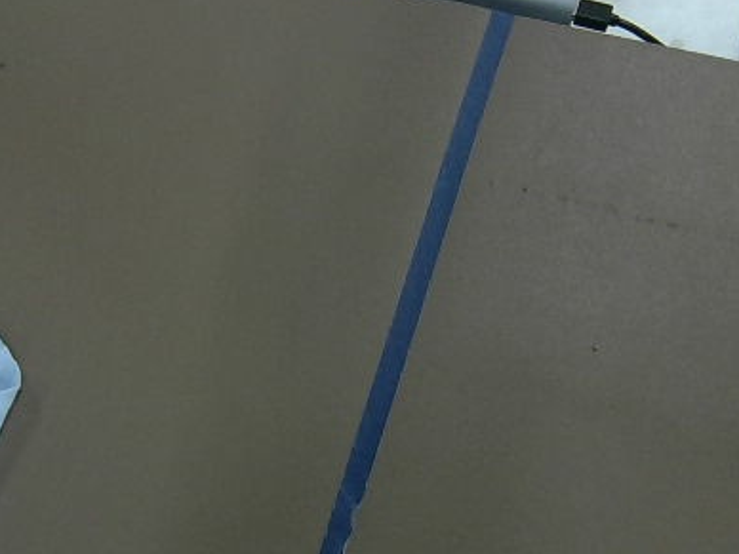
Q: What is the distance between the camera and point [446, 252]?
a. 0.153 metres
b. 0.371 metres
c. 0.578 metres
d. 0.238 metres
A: b
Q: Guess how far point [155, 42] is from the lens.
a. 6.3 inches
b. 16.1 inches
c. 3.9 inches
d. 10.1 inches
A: b
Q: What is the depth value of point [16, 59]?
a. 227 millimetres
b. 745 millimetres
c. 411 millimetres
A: c
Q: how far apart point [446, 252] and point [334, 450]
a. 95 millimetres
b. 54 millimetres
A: a
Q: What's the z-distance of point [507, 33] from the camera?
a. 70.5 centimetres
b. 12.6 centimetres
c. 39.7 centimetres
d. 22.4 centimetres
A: c
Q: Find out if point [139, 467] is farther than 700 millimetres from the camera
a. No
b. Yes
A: a
